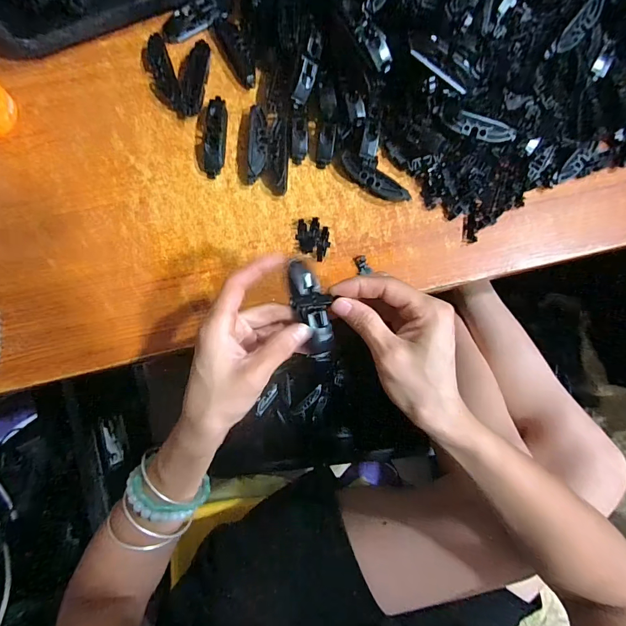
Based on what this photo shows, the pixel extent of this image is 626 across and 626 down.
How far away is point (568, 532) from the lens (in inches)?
10.13

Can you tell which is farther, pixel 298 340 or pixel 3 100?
pixel 3 100

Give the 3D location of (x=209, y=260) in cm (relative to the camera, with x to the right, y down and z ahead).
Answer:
(-10.2, -5.2, 36.7)

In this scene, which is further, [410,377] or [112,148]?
[112,148]

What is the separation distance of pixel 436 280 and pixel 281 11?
0.297 meters

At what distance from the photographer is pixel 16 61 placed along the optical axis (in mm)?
383

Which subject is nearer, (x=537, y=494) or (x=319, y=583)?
(x=537, y=494)

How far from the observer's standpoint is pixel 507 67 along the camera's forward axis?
1.123 ft

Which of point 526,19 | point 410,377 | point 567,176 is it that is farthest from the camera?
point 567,176

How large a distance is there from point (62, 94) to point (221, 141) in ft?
0.569

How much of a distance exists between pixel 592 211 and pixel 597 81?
0.123 m

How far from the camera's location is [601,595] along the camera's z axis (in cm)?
25.1

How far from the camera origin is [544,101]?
0.351m

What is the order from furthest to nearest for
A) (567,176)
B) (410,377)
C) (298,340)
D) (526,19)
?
(567,176) → (526,19) → (298,340) → (410,377)

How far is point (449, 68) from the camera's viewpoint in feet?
1.086

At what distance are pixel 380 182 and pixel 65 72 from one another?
1.126ft

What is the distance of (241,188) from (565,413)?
0.445 m

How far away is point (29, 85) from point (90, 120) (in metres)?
0.070

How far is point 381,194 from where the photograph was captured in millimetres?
372

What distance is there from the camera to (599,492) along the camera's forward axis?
0.394 metres

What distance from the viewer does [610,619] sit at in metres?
0.254

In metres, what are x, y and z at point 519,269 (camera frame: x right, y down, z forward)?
(0.210, -0.045, 0.380)

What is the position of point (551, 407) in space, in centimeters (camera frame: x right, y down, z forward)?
(28.3, 11.2, 44.3)
